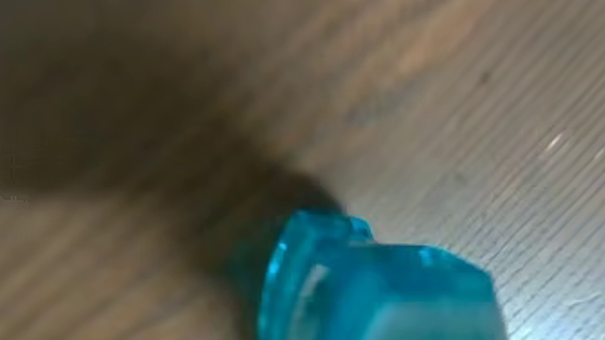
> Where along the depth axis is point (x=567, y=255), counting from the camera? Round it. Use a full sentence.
Point (x=567, y=255) lies at roughly 9 in from the camera.
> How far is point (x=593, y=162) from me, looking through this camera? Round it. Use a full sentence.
Relative to the camera, point (x=593, y=162) sits at a depth of 9 in.
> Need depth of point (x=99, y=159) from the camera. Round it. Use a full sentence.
Measured from the camera, point (x=99, y=159) is 9 in away.
